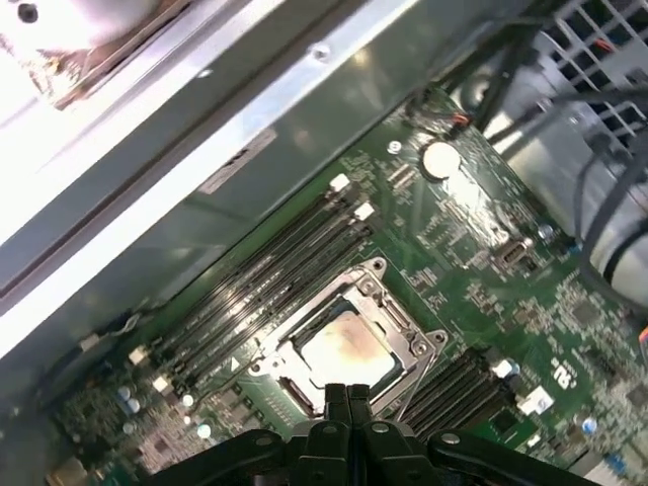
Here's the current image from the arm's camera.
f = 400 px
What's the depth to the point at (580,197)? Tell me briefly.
From the lens, the point at (580,197) is about 24.5cm away.

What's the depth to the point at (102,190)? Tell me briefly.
From the lens, the point at (102,190) is about 8.7cm away.

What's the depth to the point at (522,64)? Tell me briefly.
From the lens, the point at (522,64) is about 25.0cm away.

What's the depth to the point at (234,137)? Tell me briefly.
From the lens, the point at (234,137) is about 8.8cm away.

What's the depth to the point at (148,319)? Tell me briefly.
From the lens, the point at (148,319) is about 23.5cm away.

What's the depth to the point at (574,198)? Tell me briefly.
From the lens, the point at (574,198) is about 24.5cm away.

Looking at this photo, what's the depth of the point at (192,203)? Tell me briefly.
In camera coordinates, the point at (192,203) has a depth of 13.1cm.

